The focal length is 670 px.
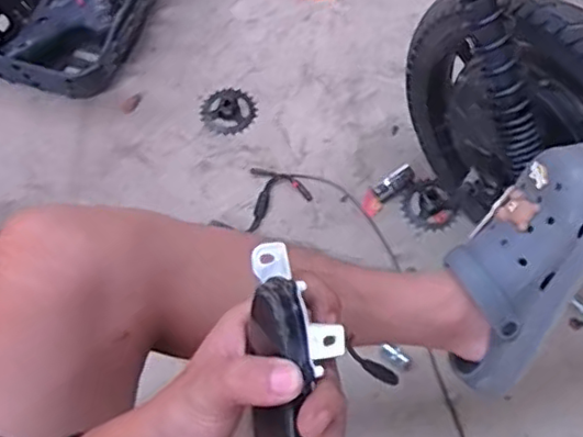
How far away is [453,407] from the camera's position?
2.838 ft

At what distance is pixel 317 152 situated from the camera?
1059mm

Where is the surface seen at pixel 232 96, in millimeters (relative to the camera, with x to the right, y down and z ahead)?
(-94, -200, 1103)

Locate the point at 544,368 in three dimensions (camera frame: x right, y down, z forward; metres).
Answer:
(0.345, 0.204, 0.885)

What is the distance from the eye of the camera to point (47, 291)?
444 millimetres

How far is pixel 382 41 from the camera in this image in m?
1.176

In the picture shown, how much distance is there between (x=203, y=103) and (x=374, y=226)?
347mm

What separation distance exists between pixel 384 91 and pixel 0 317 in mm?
801

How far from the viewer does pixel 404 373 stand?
88.5 cm

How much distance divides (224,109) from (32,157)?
30.1cm

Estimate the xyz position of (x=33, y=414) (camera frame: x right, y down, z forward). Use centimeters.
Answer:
(-16.7, 12.8, 45.3)

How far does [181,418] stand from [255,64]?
0.895m

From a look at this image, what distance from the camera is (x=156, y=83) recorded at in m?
1.117

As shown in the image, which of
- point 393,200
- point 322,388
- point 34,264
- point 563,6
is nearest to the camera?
point 322,388

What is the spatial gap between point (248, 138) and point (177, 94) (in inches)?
5.62

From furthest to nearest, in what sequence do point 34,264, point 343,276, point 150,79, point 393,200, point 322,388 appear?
point 150,79
point 393,200
point 343,276
point 34,264
point 322,388

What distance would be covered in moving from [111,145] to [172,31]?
0.798 ft

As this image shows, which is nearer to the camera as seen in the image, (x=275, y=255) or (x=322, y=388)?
(x=322, y=388)

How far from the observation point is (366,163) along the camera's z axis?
1.053 m

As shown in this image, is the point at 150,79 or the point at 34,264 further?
the point at 150,79

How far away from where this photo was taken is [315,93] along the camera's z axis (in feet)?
3.668

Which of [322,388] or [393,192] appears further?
[393,192]

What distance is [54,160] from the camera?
1.056 m
